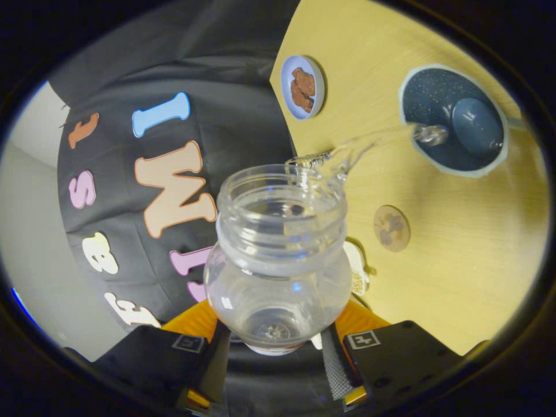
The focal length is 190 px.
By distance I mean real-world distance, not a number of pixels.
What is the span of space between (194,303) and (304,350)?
54.8 cm

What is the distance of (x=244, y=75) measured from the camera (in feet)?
1.976

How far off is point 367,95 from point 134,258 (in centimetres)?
95.7

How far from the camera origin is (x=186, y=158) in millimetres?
633

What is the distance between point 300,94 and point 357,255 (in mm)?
435

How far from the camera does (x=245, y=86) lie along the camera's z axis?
2.005 feet

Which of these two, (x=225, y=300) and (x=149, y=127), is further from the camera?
(x=149, y=127)

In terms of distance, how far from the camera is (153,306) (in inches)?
25.45

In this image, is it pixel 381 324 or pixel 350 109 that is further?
pixel 350 109

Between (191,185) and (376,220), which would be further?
(191,185)

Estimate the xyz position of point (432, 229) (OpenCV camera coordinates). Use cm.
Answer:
(19.4, 2.7, 17.9)

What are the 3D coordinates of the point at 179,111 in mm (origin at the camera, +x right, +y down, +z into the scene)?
(-403, -462, 604)

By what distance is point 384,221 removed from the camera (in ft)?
0.914

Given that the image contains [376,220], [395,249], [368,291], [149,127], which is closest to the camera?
[395,249]

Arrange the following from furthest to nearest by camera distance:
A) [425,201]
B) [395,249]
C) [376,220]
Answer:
[376,220], [395,249], [425,201]

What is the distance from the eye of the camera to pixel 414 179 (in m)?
0.196

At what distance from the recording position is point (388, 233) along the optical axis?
10.81 inches

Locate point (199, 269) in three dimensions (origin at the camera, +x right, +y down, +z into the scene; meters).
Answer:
(-0.313, 0.273, 0.673)

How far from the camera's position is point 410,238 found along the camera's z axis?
0.222m

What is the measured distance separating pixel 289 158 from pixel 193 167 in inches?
14.13

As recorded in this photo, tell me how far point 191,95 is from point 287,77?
47.5 cm

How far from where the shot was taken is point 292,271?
0.073 metres

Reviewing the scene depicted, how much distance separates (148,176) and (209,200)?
0.286m
